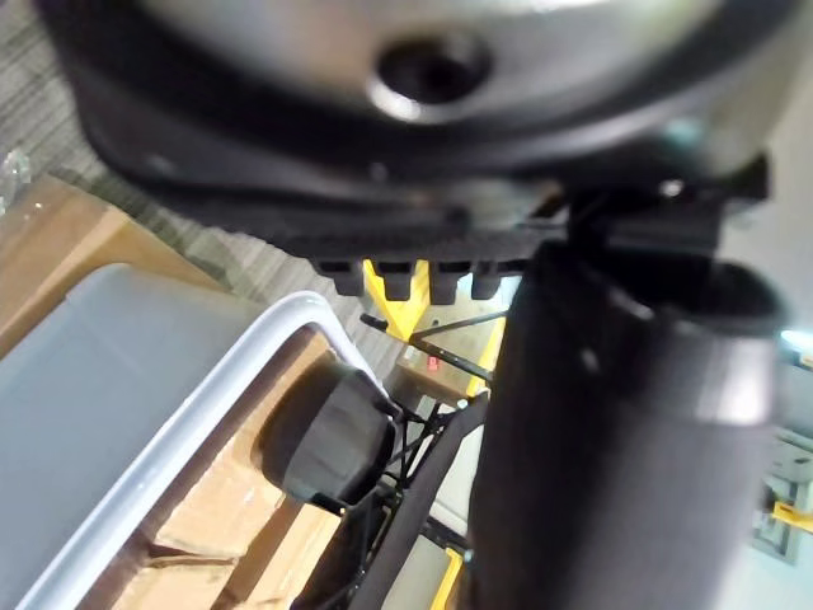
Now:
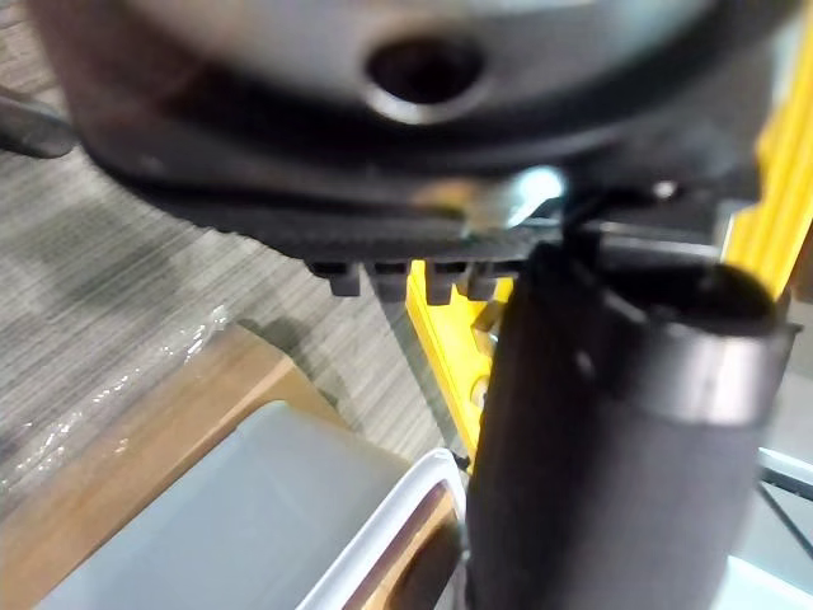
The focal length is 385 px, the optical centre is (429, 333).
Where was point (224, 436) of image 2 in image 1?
[50, 309]
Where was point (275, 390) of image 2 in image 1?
[108, 250]
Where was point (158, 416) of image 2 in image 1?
out of view
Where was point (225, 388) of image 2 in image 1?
[40, 253]
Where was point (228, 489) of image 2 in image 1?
[57, 364]
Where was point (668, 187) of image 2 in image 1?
moved
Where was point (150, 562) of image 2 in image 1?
out of view
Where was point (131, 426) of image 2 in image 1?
out of view
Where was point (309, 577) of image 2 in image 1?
[149, 434]
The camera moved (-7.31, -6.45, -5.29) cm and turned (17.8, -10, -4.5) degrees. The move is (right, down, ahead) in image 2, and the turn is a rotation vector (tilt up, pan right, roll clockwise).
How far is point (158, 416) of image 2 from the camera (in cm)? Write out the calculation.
Match in image 1: out of view, so can't triangulate
Estimated depth ≈ 65.7 cm
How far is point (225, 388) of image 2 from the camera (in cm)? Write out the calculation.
Match in image 1: (40, 253)
Lens distortion: too large to triangulate
Estimated depth ≈ 65.3 cm
